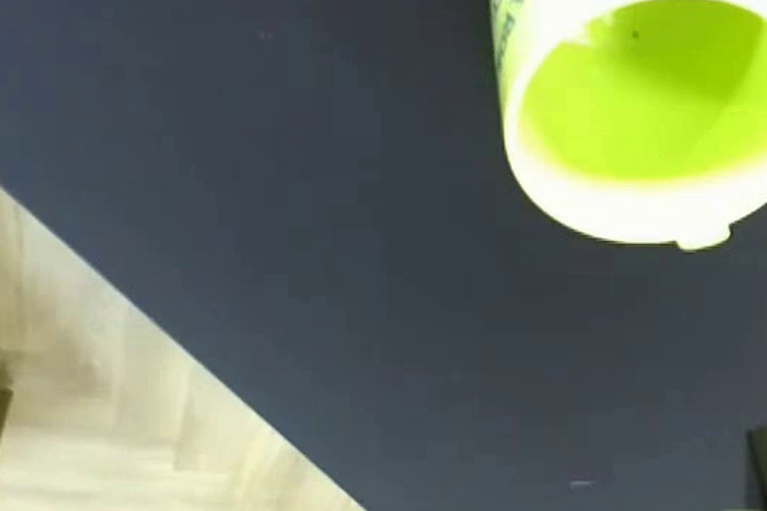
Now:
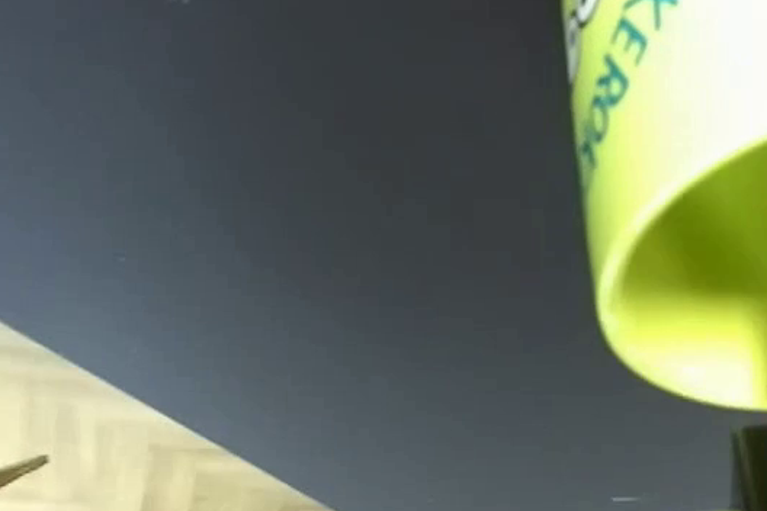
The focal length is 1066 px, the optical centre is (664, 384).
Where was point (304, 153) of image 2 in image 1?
[334, 146]
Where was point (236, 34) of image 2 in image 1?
[296, 57]
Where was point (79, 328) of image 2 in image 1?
[168, 296]
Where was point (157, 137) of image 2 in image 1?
[240, 133]
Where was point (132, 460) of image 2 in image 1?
out of view
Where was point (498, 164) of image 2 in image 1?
[464, 155]
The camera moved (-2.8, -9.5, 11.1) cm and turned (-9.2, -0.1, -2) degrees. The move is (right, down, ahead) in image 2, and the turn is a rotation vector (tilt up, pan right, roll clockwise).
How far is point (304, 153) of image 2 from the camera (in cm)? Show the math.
Same point in image 1: (334, 146)
Lens distortion: small
Corrected for the turn = (334, 146) rotated by (9.2, 0.1, 2) degrees = (331, -54)
Disparity in y = -54 − 153 = -207 px
Pixels from centre = -54 − 384 = -438 px
Depth = (focal length × move down − pixels from centre × move ahead) / disparity = (1066 × (-9.5) − (-438) × 11.1) / (-207) = (-10127 − (-4861.8)) / (-207) = -5265.2 / (-207) = 25.4 cm
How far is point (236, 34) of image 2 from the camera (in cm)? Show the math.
Same point in image 1: (296, 57)
Lens distortion: small
Corrected for the turn = (296, 57) rotated by (9.2, 0.1, 2) degrees = (289, -155)
Disparity in y = -155 − 34 = -189 px
Pixels from centre = -155 − 384 = -539 px
Depth = (focal length × move down − pixels from centre × move ahead) / disparity = (1066 × (-9.5) − (-539) × 11.1) / (-189) = (-10127 − (-5982.9)) / (-189) = -4144.1 / (-189) = 21.9 cm
